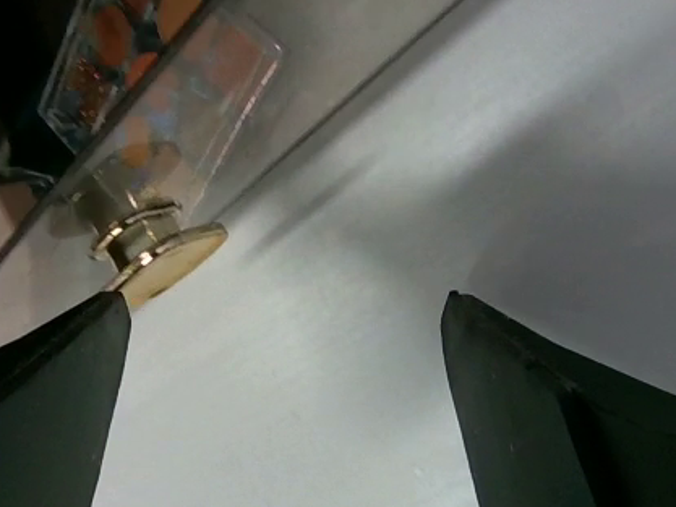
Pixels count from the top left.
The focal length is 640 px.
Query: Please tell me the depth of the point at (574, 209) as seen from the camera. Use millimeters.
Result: Somewhere near 145mm.
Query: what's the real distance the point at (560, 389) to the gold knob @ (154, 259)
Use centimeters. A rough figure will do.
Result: roughly 10cm
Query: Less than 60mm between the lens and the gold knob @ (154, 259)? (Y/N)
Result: N
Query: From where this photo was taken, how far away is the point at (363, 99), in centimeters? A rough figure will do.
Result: It's about 16cm away.
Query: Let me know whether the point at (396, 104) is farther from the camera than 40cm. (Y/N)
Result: N
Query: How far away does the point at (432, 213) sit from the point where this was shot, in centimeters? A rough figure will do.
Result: Depth: 16cm.
